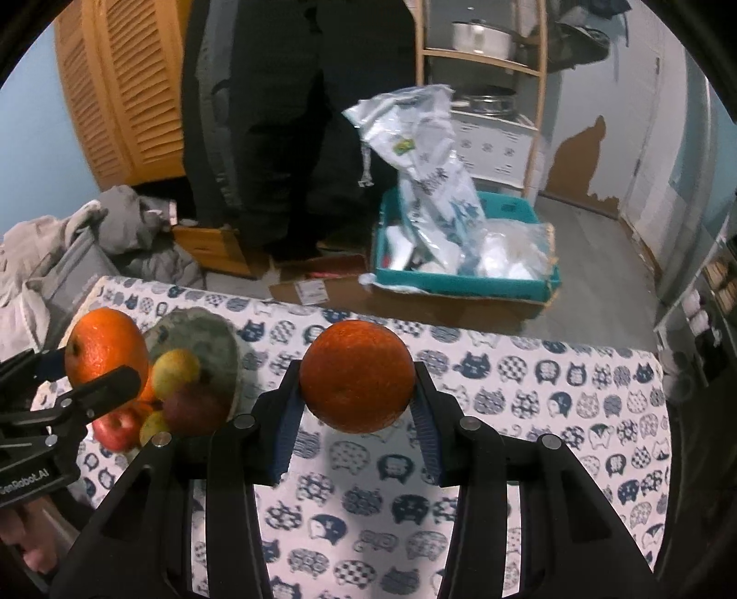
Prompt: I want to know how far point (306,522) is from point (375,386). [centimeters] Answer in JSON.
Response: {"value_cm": 24.9}

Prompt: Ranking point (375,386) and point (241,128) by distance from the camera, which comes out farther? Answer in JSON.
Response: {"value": "point (241,128)"}

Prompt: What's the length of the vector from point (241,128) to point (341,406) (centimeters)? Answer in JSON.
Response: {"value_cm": 50.9}

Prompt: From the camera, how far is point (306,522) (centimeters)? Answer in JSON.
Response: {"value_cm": 22.4}

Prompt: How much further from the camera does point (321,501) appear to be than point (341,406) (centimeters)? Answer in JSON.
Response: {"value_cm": 14.9}

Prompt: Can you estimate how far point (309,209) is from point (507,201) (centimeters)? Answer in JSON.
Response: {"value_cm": 47.9}

